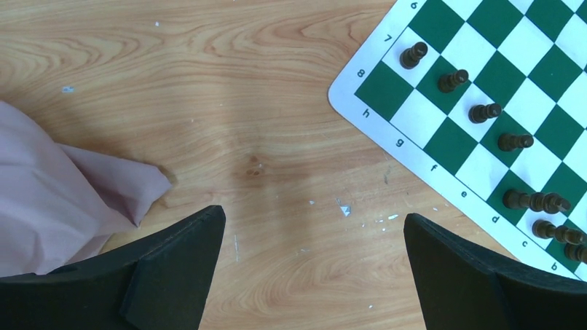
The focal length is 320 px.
Q1. Which one is closer to the fingertips here, the chessboard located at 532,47 or the pink cloth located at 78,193?
A1. pink cloth

Q2. In 3D, how far are the fingertips from the small dark brown round-headed pawn located at 511,142? Report lengths in centimetres. Number only.
A2. 20.9

